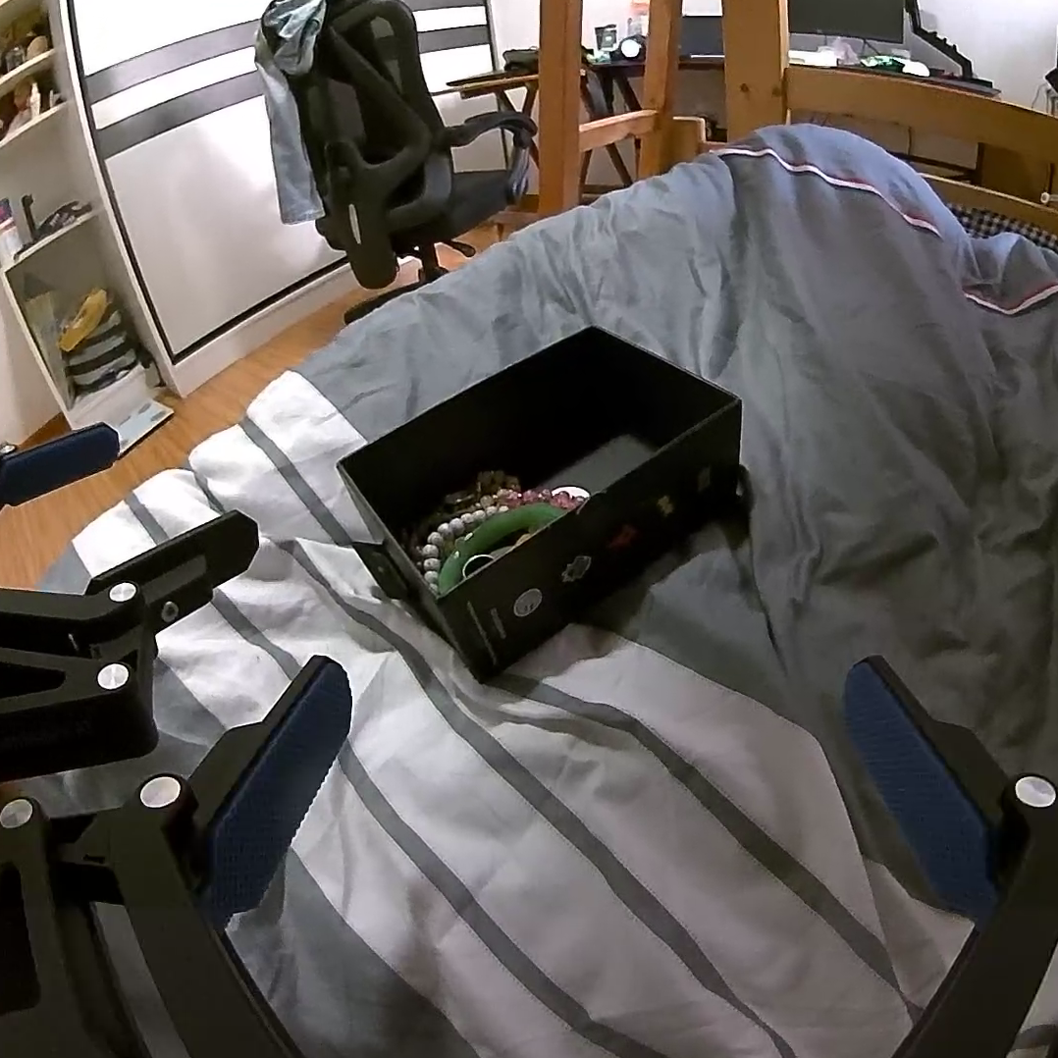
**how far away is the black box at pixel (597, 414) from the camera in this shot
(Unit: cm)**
38.5 cm

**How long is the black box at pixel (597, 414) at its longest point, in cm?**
19.2 cm

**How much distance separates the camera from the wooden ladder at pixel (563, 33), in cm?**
56.9 cm

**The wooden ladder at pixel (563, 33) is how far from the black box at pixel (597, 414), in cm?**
53.7 cm

